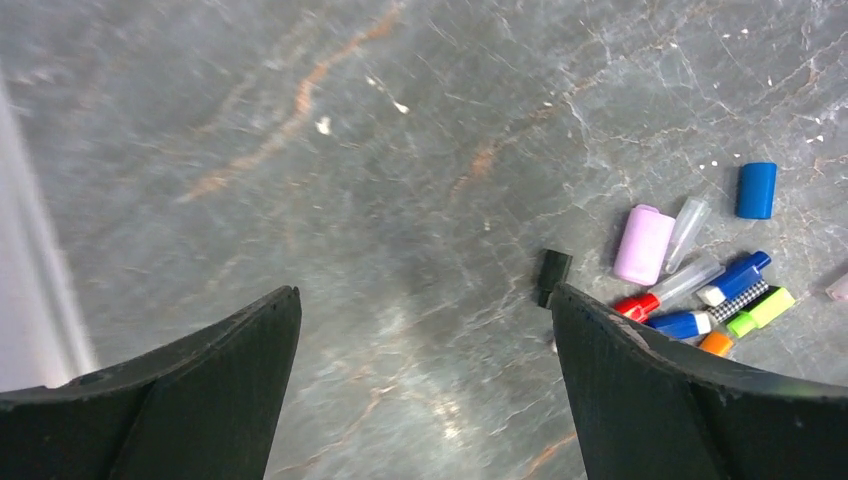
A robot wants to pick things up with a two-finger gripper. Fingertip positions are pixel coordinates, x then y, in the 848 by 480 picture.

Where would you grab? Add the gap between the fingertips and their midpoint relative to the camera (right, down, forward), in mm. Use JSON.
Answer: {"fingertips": [[719, 191], [782, 194]], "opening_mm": 35, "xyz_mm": [183, -28, 244]}

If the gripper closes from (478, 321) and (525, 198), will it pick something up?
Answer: No

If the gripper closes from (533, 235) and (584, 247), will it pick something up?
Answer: No

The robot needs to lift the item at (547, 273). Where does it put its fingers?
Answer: [[526, 264], [577, 276]]

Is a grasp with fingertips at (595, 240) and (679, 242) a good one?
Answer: Yes

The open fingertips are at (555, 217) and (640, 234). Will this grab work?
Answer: No

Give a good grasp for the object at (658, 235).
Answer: [[597, 236], [674, 258]]

